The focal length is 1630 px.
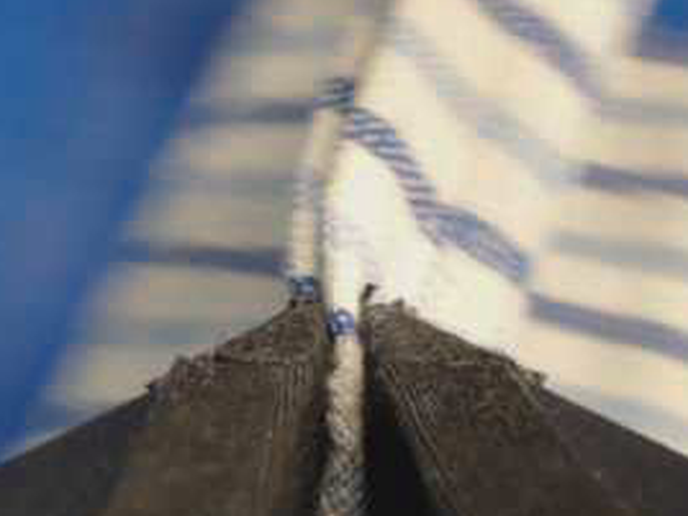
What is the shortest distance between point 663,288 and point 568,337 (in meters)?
0.02

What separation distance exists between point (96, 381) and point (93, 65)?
0.192 ft

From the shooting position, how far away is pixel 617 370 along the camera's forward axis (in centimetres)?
25.1

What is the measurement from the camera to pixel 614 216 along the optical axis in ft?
0.86

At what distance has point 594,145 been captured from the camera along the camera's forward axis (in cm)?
26.9

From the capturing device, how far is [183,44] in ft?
0.91

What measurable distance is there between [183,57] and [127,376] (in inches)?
2.35

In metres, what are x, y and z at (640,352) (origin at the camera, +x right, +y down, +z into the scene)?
(0.046, 0.015, 0.253)

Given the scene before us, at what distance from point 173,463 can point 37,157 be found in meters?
0.17

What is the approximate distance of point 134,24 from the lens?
11.01 inches

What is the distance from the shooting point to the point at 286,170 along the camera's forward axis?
0.860 feet

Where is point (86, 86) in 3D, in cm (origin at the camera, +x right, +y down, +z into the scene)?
(-4.3, -2.9, 27.3)

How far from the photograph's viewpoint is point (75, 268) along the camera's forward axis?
25.8cm

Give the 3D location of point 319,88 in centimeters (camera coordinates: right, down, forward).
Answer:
(-0.4, -2.8, 26.9)

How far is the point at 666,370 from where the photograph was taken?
252 millimetres

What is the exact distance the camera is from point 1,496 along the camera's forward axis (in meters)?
0.09
